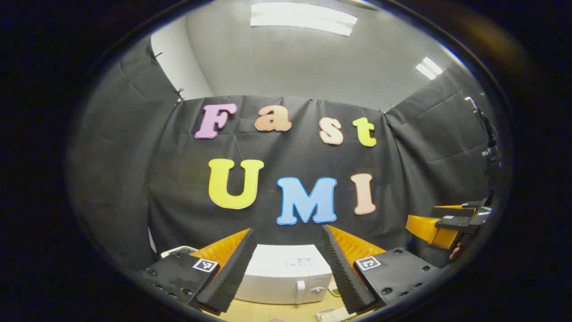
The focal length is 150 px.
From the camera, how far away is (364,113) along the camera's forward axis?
1.068 meters

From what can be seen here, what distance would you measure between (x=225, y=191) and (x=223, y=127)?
50.7cm

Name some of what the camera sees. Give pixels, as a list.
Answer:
- microwave oven (286,279)

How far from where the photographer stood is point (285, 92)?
7.596 ft

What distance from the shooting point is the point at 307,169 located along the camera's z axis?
0.867m

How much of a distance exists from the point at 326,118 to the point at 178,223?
51.28 inches

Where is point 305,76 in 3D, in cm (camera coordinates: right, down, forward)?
(31.0, -163.3, 191.1)

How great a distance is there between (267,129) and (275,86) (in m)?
1.817

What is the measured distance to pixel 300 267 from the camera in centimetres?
36.1

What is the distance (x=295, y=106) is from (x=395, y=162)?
931 mm

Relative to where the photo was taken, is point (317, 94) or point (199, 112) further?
point (317, 94)

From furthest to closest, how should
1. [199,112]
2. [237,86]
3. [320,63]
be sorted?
1. [237,86]
2. [320,63]
3. [199,112]

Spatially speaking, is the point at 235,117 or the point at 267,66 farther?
the point at 267,66

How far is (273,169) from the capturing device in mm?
850

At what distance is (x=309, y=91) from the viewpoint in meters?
2.236

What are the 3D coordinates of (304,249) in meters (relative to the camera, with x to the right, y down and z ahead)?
(0.080, 0.439, 0.536)

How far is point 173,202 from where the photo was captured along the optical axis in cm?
65.2

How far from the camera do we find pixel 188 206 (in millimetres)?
677
